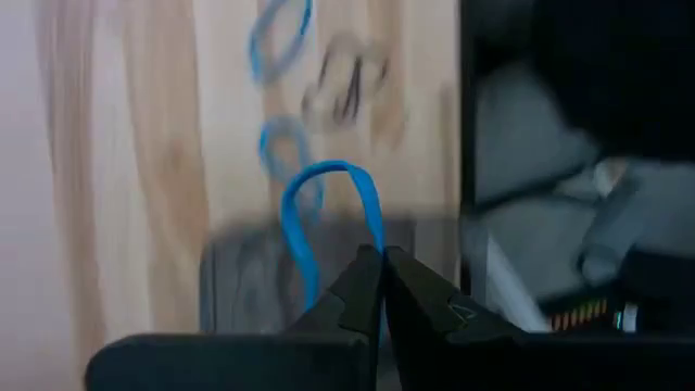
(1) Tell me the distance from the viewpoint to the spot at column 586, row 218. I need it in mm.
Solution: 426 millimeters, roughly.
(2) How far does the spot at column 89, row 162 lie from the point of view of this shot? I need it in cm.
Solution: Looks like 22.1 centimeters.
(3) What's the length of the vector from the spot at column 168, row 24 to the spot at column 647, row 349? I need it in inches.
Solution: They're about 11.1 inches apart.
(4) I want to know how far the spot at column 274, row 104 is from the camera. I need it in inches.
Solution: It's about 10.6 inches away.
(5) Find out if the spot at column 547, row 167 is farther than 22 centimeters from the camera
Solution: Yes.
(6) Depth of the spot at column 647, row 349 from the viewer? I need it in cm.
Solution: Approximately 3.5 centimeters.
